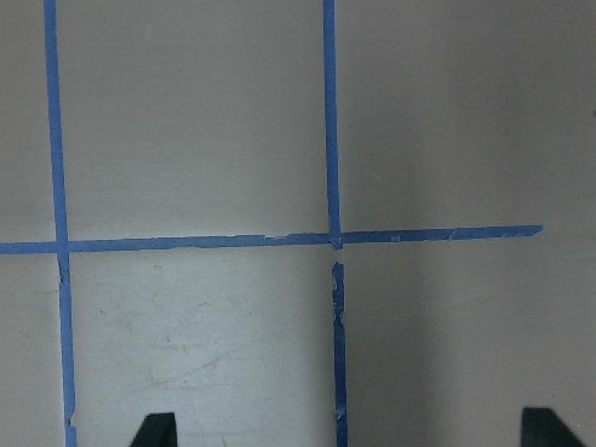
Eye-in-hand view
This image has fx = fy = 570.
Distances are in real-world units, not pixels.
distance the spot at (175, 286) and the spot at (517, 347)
Approximately 31.4 centimeters.
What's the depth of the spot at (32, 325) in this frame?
50.4 centimeters, roughly.
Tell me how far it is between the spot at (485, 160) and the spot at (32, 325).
Around 42.6 centimeters, point to point.
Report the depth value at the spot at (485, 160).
Roughly 49.9 centimeters.
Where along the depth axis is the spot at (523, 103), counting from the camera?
Roughly 49.6 centimeters.
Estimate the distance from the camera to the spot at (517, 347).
51.2 centimeters or so.
